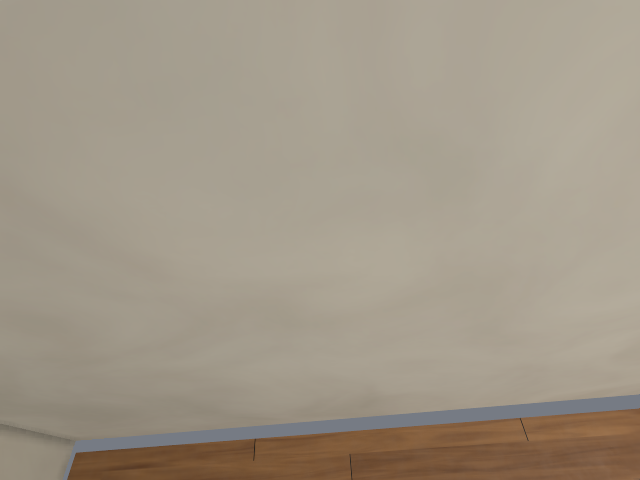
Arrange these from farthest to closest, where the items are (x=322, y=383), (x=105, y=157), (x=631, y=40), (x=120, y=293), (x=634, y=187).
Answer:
(x=322, y=383), (x=120, y=293), (x=634, y=187), (x=105, y=157), (x=631, y=40)

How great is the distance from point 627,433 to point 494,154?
1.41 metres

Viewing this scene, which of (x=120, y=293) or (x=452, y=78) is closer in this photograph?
(x=452, y=78)

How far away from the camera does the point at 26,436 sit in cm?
131.7

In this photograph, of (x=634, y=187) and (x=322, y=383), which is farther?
(x=322, y=383)

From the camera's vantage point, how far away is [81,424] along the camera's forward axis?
4.242 feet

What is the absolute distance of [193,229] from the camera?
1.528 ft

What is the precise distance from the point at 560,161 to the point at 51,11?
1.626 feet

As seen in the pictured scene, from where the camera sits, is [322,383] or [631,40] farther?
[322,383]

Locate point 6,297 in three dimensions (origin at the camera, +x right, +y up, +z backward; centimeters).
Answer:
(-51.1, -9.4, -58.0)

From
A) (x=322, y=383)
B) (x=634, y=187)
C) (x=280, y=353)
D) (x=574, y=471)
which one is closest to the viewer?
(x=634, y=187)

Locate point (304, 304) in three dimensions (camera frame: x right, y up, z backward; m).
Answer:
(-0.028, -0.116, -0.641)

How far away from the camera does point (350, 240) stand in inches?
19.61

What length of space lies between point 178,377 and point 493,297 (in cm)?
78.2

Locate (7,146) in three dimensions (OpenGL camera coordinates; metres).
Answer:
(-0.312, 0.093, -0.355)

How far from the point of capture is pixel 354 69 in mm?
308

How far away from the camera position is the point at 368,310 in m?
0.67

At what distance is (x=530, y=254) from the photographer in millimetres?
544

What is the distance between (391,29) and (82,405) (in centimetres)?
132.2

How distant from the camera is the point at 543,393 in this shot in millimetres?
1211

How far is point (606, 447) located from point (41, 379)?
1.73 m

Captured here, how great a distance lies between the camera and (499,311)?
69.6 cm

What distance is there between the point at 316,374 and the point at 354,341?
0.765ft
